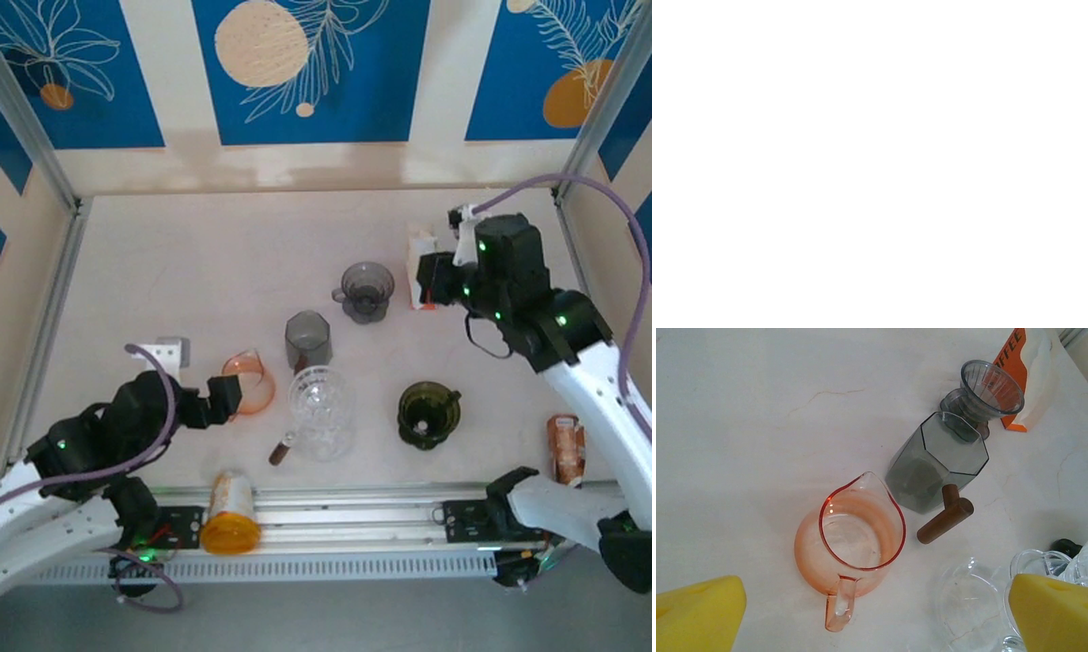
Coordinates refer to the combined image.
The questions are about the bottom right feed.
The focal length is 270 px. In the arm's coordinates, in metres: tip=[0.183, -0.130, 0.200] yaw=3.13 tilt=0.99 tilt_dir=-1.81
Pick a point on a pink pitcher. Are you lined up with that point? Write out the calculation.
Pink pitcher: pixel (852, 544)
Spot straight below the gripper: (812, 617)
Offset right in the picture ≈ 0.036 m
Offset up in the picture ≈ 0.075 m
Picture right, in the arm's axes = (cos(yaw), sin(yaw)) = (cos(3.13), sin(3.13)) = (-1.000, 0.012)
Picture up, in the arm's axes = (-sin(yaw), cos(yaw)) = (-0.012, -1.000)
Move = offset right × picture right + offset up × picture up = 0.036 × (-1.000, 0.012) + 0.075 × (-0.012, -1.000) = (-0.037, -0.075) m
Target = tip + move = (0.183, -0.130) + (-0.037, -0.075) = (0.146, -0.205) m
Length of the move = √((-0.037)² + (-0.075)²) = 0.084 m
Lined up (within 0.02 m)? 0.084 ≥ 0.02, so no
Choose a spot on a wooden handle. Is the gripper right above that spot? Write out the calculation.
Wooden handle: pixel (945, 522)
Spot straight below the gripper: (812, 617)
Offset right in the picture ≈ 0.114 m
Offset up in the picture ≈ 0.084 m
Picture right, in the arm's axes = (cos(yaw), sin(yaw)) = (cos(3.13), sin(3.13)) = (-1.000, 0.012)
Picture up, in the arm's axes = (-sin(yaw), cos(yaw)) = (-0.012, -1.000)
Move = offset right × picture right + offset up × picture up = 0.114 × (-1.000, 0.012) + 0.084 × (-0.012, -1.000) = (-0.115, -0.083) m
Target = tip + move = (0.183, -0.130) + (-0.115, -0.083) = (0.068, -0.213) m
Length of the move = √((-0.115)² + (-0.083)²) = 0.142 m
Lined up (within 0.02 m)? 0.142 ≥ 0.02, so no
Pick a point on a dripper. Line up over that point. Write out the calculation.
Dripper: pixel (991, 388)
Spot straight below the gripper: (812, 617)
Offset right in the picture ≈ 0.238 m
Offset up in the picture ≈ 0.327 m
Picture right, in the arm's axes = (cos(yaw), sin(yaw)) = (cos(3.13), sin(3.13)) = (-1.000, 0.012)
Picture up, in the arm's axes = (-sin(yaw), cos(yaw)) = (-0.012, -1.000)
Move = offset right × picture right + offset up × picture up = 0.238 × (-1.000, 0.012) + 0.327 × (-0.012, -1.000) = (-0.242, -0.324) m
Target = tip + move = (0.183, -0.130) + (-0.242, -0.324) = (-0.059, -0.454) m
Length of the move = √((-0.242)² + (-0.324)²) = 0.404 m
Lined up already (within 0.02 m)? 0.404 ≥ 0.02, so no
